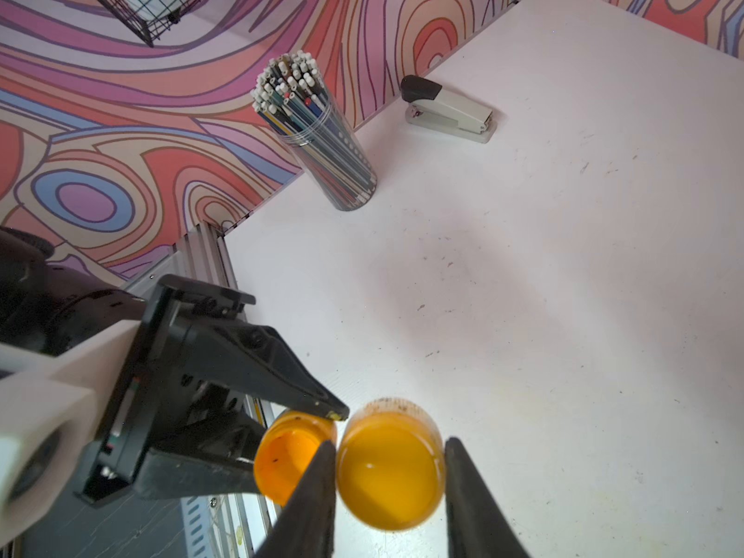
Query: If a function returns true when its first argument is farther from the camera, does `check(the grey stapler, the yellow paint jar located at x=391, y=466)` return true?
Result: Yes.
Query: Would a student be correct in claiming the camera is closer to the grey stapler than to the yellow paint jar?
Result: No.
